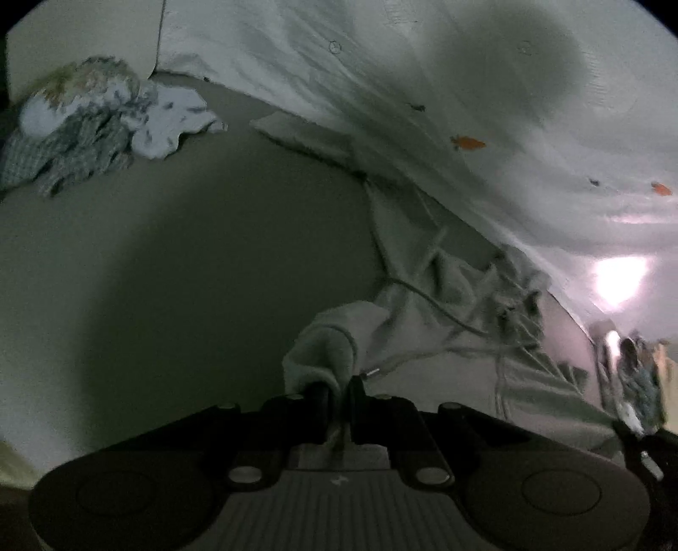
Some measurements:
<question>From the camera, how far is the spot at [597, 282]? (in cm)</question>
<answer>61.2 cm</answer>
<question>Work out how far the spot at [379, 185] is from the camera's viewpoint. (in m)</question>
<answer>0.551 m</answer>
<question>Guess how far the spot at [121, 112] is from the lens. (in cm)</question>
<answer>32.8 cm</answer>
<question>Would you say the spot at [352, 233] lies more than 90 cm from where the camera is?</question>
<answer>No</answer>
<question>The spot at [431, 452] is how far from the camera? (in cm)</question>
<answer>6.8 cm</answer>
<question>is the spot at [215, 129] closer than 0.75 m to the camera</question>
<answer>Yes</answer>
